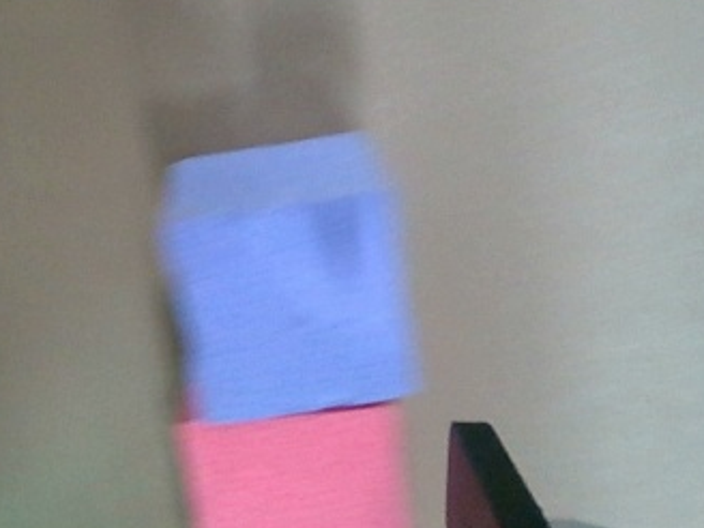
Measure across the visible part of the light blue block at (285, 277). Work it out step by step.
Real size ≈ 7.9 cm
Edges: (267, 147), (305, 411)
Apparent size = √((305 − 267)² + (411 − 147)²) = 267 px
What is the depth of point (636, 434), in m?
0.274
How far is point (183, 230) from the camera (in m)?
0.209
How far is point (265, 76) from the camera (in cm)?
26.4
